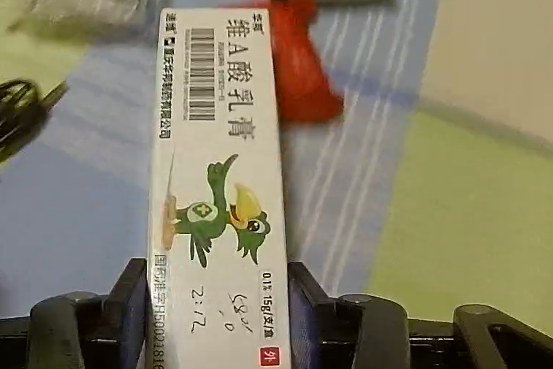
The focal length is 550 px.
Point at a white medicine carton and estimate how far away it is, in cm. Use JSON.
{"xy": [219, 322], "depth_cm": 13.2}
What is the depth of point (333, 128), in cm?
21.7
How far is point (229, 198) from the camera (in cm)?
14.9
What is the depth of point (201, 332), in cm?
13.1
